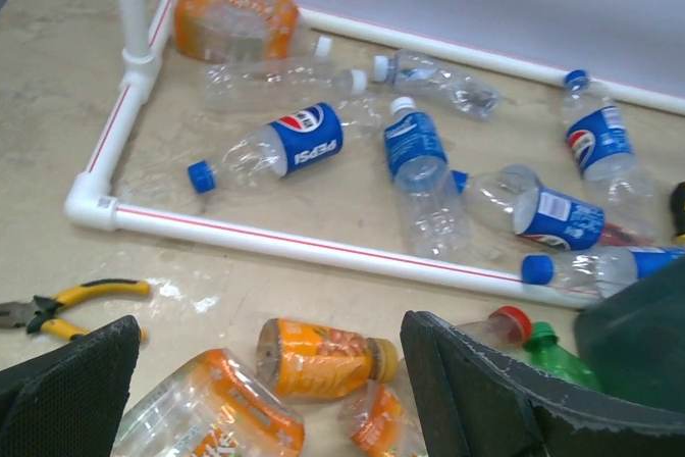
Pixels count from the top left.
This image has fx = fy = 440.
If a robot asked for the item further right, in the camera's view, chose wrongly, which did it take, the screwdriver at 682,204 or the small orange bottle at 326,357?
the small orange bottle
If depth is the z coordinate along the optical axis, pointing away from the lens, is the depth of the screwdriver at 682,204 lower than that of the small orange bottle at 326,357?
no
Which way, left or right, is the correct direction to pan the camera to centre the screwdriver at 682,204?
right
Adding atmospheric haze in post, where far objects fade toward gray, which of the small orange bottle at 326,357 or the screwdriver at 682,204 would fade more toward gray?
the screwdriver
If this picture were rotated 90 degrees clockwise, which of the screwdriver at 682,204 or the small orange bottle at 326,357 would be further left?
the small orange bottle
